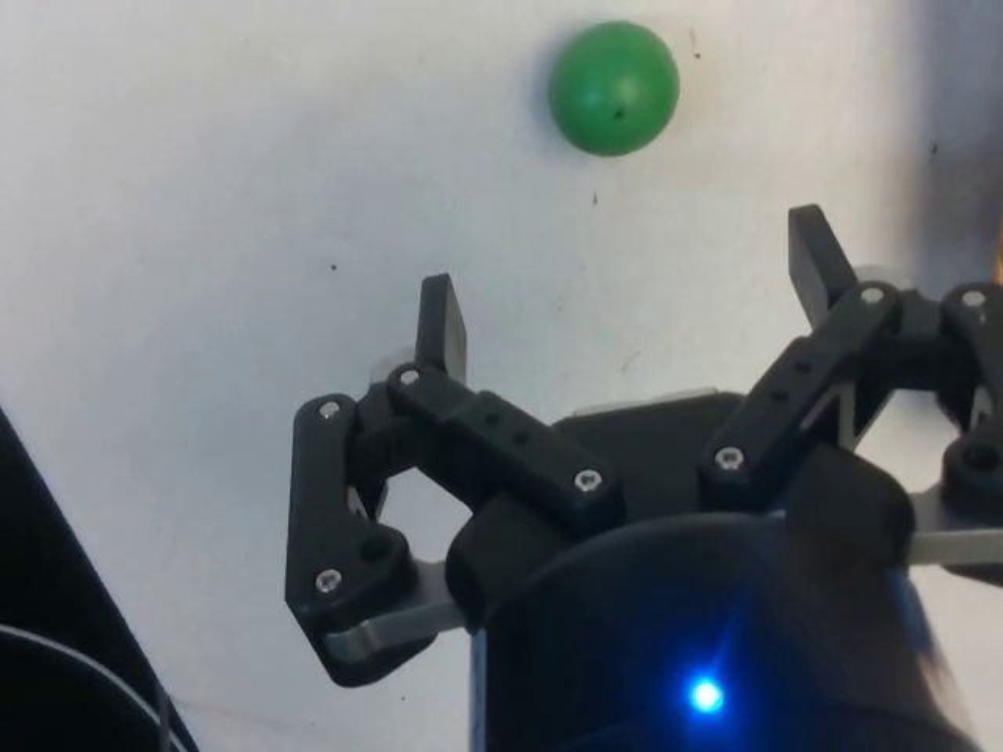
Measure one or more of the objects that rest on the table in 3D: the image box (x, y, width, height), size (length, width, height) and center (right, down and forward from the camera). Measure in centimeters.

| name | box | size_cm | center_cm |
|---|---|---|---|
| green ball | [549, 22, 131, 135] | [4.0, 3.8, 4.1] | [3.7, -10.2, 32.5] |

